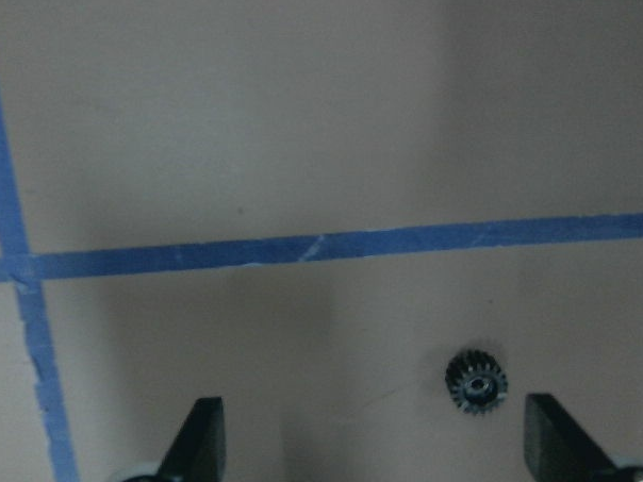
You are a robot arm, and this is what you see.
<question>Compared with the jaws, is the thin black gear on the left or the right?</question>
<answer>right</answer>
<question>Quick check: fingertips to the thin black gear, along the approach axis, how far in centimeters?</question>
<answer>about 3.2 centimetres</answer>
